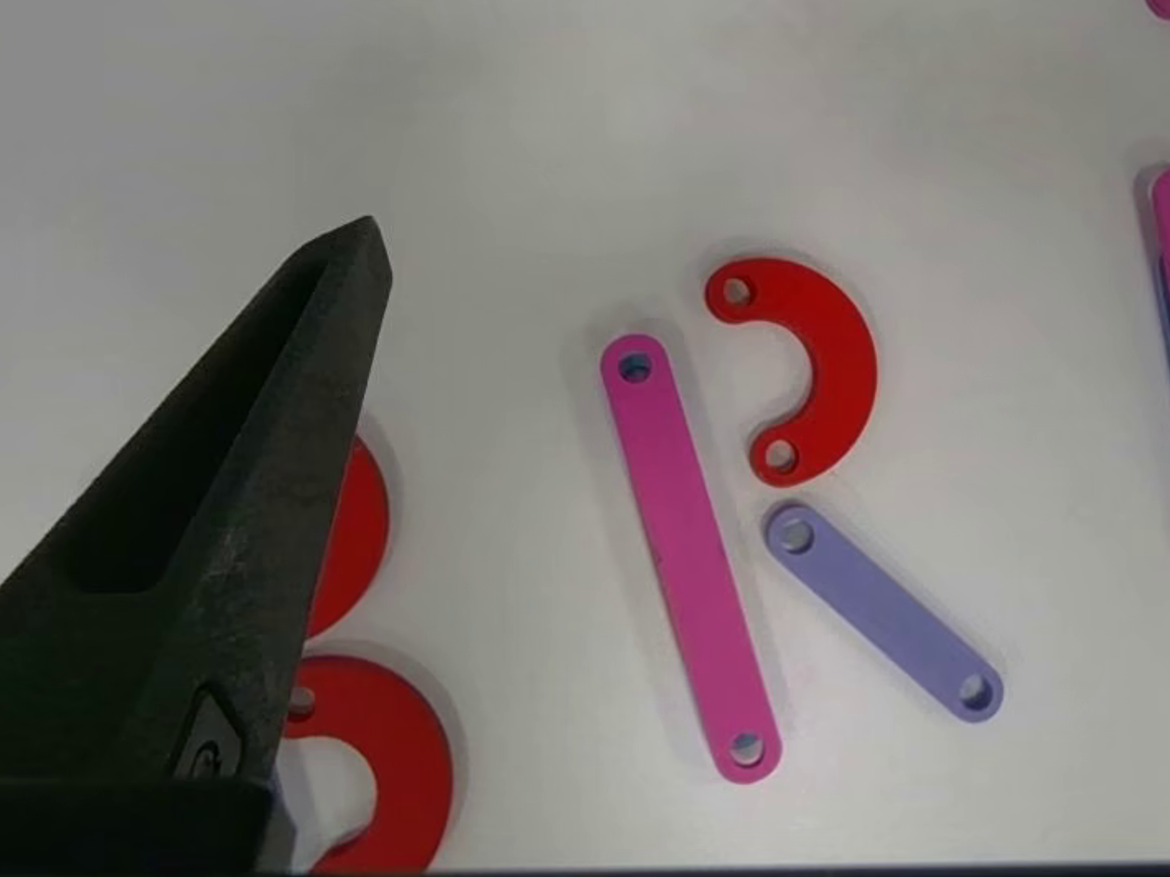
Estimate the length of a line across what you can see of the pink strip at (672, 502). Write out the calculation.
True size ≈ 13.2 cm
Endpoints: (624, 336), (754, 781)
Size in the image = sqrt((754 - 624)^2 + (781 - 336)^2) = 464 px
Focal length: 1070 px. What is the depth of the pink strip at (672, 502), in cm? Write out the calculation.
Depth = focal length * true size / size in the image = 1070 * 13.2 / 464 = 30.4 cm
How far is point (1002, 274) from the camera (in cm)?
33.4
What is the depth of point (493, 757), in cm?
30.1
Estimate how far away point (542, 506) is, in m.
0.31
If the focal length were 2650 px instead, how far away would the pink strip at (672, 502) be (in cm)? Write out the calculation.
Depth = focal length * true size / size in the image = 2650 * 13.2 / 464 = 75.4 cm
